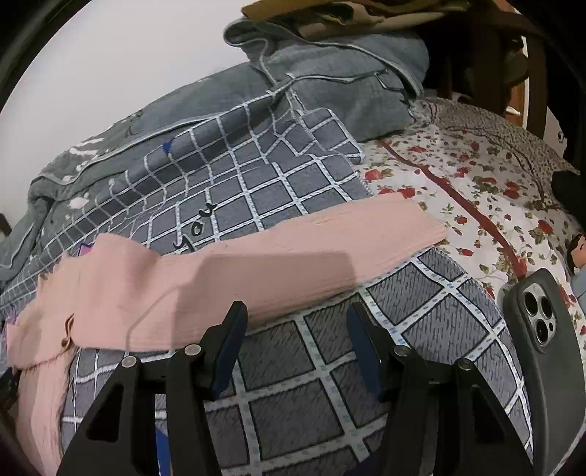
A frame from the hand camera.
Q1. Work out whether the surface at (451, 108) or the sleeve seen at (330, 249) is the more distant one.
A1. Farther: the surface at (451, 108)

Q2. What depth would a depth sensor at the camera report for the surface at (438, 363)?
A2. The camera is 67 millimetres from the surface at (438, 363).

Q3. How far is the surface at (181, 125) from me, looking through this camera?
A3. The surface at (181, 125) sits about 284 millimetres away.

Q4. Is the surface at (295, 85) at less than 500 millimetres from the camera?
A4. yes

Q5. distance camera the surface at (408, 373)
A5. It's roughly 61 millimetres from the lens.

